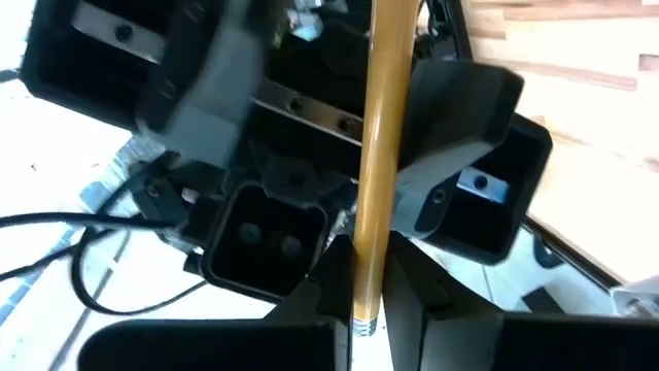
camera range to point (x=446, y=49):
56.4 centimetres.
closer: point (x=378, y=152) or point (x=416, y=233):
Point (x=378, y=152).
point (x=428, y=36) distance to camera:
56.8 centimetres.
camera-nearest of point (x=557, y=73) and point (x=464, y=180):
Point (x=464, y=180).
viewer distance to point (x=114, y=121):
11.0 centimetres.
point (x=446, y=49)–point (x=114, y=121) distance:
56.8 centimetres.
point (x=557, y=73) → point (x=416, y=233) length:
41.1 centimetres.
